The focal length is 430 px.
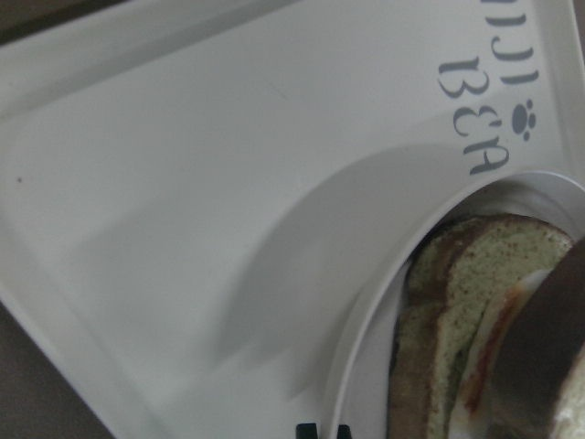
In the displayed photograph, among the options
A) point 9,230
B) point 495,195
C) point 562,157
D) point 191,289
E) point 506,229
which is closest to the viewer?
point 9,230

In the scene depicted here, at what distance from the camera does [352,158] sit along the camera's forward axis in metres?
0.173

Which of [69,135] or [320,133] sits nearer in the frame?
[69,135]

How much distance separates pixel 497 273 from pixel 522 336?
0.030 meters

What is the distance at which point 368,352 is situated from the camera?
6.61 inches

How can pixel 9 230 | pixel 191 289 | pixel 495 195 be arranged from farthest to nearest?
1. pixel 495 195
2. pixel 191 289
3. pixel 9 230

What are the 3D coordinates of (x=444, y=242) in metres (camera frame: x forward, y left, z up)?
(0.168, -0.060, -0.008)

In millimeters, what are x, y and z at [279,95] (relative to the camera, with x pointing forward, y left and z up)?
(154, 5, 46)

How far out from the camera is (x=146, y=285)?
138 millimetres

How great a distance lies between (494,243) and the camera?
167mm

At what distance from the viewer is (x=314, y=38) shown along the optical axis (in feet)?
0.522

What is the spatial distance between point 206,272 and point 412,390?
0.297 ft

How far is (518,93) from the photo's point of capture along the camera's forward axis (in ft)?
0.715

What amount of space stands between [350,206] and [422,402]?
0.080 meters

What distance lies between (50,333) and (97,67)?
7.9 cm

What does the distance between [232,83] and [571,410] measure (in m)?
0.149

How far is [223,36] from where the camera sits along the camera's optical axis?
142mm

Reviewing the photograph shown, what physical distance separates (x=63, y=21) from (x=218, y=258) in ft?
0.279

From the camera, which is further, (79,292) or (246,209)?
(246,209)

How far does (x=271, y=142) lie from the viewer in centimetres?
15.5

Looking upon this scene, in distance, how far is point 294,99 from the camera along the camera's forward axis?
15.8 cm

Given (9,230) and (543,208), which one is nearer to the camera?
(9,230)

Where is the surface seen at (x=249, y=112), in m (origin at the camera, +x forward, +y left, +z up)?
(0.150, 0.015, 0.038)
